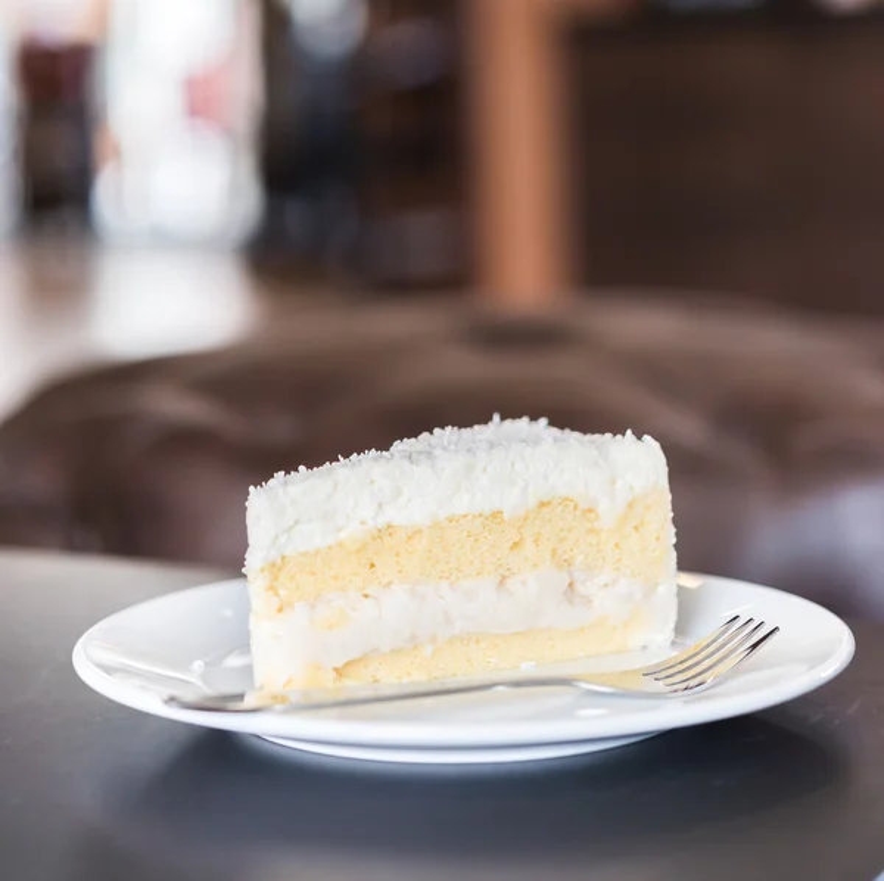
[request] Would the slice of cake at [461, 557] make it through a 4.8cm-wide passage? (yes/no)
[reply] No
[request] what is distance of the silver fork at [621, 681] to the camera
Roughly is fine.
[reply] 59cm
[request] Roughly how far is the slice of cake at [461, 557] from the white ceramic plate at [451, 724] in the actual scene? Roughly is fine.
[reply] 6cm
